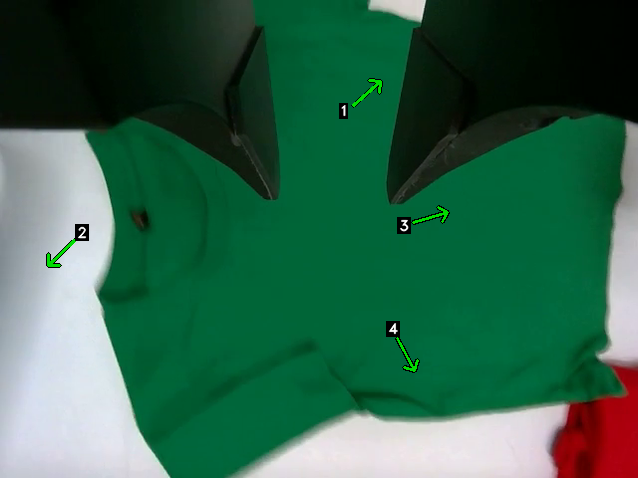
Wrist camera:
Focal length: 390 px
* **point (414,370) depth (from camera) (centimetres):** 41.7
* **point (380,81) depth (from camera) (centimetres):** 38.7
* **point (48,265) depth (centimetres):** 31.2
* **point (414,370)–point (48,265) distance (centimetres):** 35.8
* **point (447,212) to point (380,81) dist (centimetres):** 15.2
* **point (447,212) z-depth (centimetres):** 41.6
